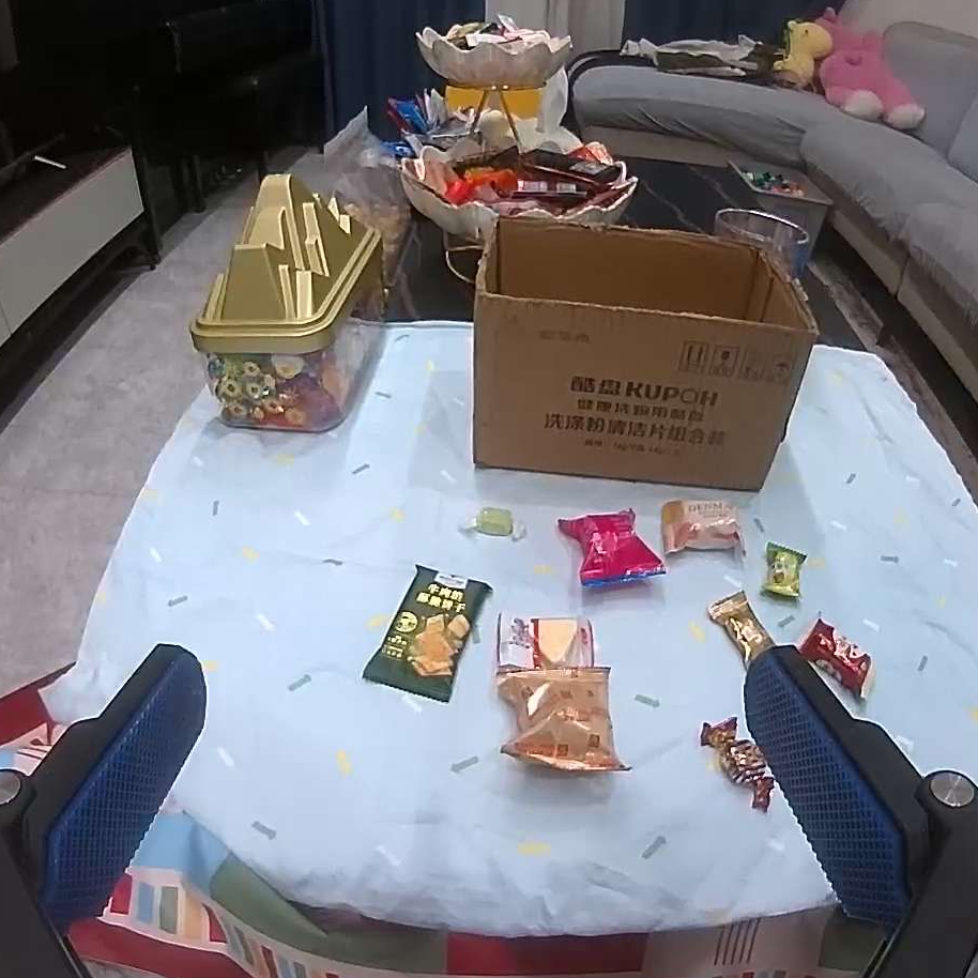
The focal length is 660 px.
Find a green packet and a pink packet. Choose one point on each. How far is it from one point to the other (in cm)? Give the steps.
Green packet: at (429, 632), depth ≈ 39.2 cm
Pink packet: at (608, 547), depth ≈ 41.8 cm
Gap across the image ≈ 12.4 cm
Depth gap = 41.8 − 39.2 = 2.6 cm
Straight-line distance = √(gap across the image² + depth gap²) = √(12.4² + 2.6²) = 12.7 cm
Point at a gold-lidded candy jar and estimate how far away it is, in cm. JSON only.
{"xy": [295, 315], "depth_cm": 48.6}
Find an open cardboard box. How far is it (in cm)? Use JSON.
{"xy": [638, 368], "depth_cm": 42.9}
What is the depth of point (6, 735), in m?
0.317
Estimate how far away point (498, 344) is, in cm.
43.2
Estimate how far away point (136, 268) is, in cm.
172.6
